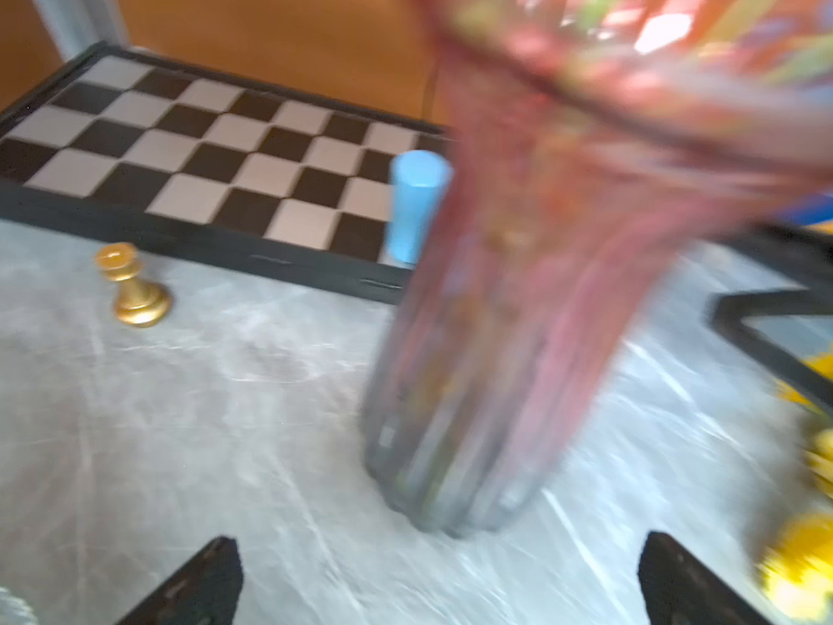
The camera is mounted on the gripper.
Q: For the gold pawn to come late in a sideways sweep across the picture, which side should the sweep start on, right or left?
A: right
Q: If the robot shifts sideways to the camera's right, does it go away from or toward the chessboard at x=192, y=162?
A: away from
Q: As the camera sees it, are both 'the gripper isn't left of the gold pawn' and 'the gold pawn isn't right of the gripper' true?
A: yes
